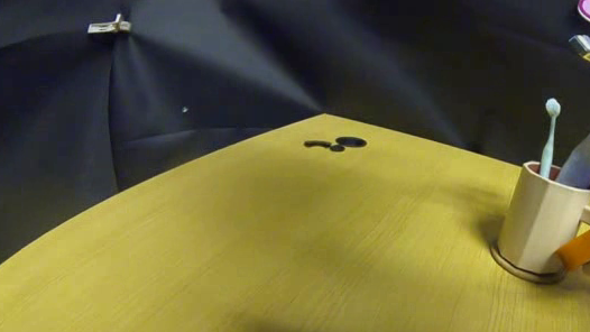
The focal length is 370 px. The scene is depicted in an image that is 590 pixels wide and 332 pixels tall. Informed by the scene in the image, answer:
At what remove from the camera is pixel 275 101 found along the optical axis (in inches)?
29.41

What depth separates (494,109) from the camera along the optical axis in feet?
1.822

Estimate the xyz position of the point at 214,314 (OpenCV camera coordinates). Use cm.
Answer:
(-6.7, 11.5, 24.2)

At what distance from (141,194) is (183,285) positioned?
184mm

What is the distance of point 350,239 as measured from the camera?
1.107 ft

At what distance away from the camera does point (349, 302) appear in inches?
10.03

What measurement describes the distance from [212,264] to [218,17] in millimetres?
575

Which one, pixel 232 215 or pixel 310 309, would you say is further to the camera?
pixel 232 215

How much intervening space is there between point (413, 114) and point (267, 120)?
0.300 metres

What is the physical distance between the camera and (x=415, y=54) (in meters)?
0.590

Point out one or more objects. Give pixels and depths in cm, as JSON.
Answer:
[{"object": "yellow wood-grain tabletop", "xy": [273, 289], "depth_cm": 26.9}]

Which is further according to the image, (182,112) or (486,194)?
(182,112)

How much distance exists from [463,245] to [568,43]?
422mm

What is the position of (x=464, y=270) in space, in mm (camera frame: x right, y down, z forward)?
(153, 109, 288)

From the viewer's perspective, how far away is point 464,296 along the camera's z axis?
254 millimetres

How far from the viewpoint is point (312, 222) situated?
1.198ft

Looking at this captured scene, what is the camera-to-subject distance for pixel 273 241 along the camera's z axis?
1.090 ft

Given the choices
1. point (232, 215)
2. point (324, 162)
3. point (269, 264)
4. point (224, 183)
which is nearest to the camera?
point (269, 264)
